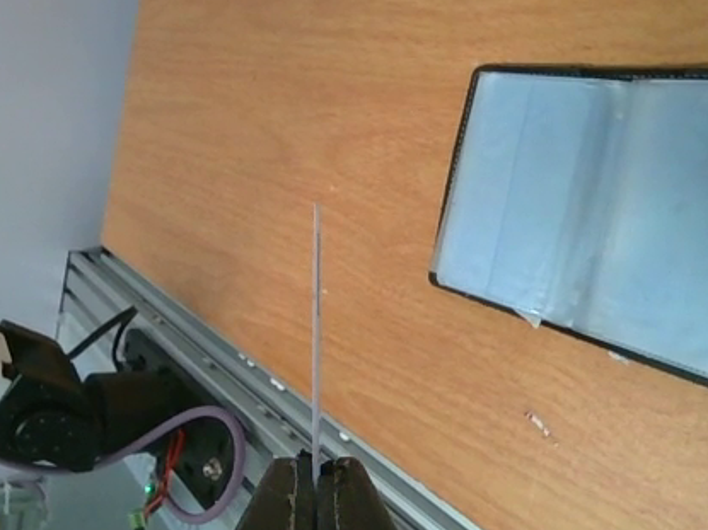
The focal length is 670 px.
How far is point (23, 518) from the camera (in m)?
0.836
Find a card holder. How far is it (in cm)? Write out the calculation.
Position in the image: (591, 212)
Opposite edges: (643, 362), (650, 69)
Span in pixels = sqrt((650 - 643)^2 + (362 - 69)^2) = 293 px
Real span ≈ 10.6 cm
Depth = focal length * real span / span in pixels = 670 * 10.6 / 293 = 24.2 cm
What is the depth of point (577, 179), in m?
0.257
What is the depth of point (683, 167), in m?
0.226
